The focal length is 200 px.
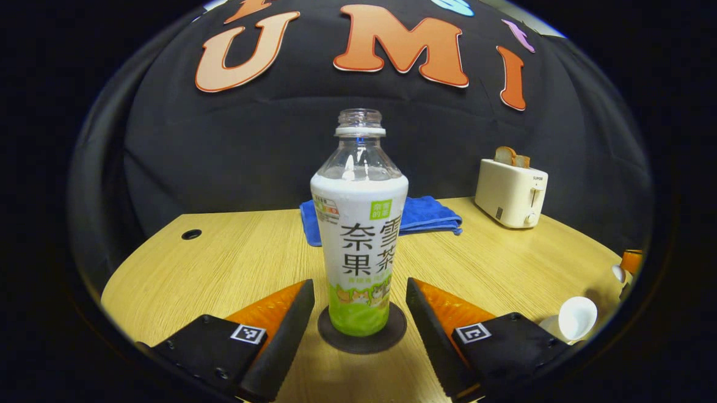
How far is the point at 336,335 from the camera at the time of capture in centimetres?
16.1

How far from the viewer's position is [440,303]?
105 millimetres

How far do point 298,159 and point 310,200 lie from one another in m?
0.124

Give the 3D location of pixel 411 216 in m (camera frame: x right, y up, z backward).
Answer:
(0.117, -0.038, -0.422)

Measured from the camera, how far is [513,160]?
0.397 m

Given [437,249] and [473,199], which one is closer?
[437,249]

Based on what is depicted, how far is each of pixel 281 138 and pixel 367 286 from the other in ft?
1.434

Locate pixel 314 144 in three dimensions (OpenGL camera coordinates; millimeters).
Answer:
(-109, 159, -453)

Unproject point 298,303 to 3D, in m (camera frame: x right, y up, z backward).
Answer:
(-0.041, -0.078, -0.111)

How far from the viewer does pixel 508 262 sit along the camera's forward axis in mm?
272

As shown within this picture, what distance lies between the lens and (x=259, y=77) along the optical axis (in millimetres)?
346

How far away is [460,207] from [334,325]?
1.684 feet

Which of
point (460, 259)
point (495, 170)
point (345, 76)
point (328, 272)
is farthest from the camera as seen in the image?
point (495, 170)

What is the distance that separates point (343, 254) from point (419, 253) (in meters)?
0.250

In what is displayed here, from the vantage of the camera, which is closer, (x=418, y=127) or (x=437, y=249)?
(x=437, y=249)

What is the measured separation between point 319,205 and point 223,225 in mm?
434

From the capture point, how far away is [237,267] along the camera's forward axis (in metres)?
0.261

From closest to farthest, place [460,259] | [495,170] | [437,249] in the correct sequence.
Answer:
[460,259] → [437,249] → [495,170]

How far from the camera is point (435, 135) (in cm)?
48.7

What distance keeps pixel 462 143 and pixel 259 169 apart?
0.586m

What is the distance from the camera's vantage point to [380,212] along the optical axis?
0.108 meters

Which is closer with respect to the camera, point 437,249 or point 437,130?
point 437,249

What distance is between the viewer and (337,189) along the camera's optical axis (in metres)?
0.102
